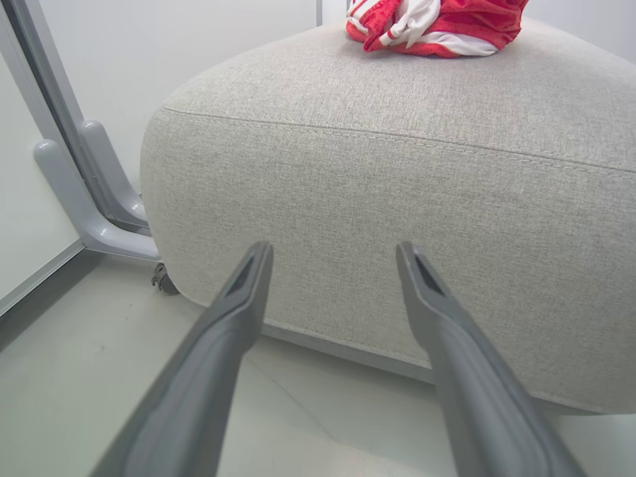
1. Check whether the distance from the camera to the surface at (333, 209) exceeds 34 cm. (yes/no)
No.
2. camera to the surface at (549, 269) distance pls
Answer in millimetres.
211 mm.
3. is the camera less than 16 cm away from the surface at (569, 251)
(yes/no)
No.
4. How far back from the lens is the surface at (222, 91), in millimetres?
292 mm.
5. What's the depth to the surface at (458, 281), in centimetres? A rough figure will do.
24 cm.
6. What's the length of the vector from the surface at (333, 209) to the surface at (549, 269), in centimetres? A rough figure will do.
16 cm.
